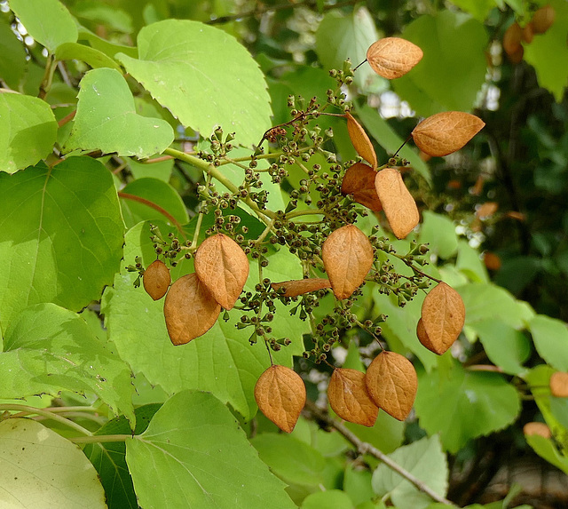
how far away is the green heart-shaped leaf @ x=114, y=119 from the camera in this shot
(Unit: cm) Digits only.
38.3
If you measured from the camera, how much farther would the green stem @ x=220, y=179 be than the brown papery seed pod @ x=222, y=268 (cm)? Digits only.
6.3
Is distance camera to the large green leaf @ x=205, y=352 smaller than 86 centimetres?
Yes
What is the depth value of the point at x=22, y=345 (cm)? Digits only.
38.1
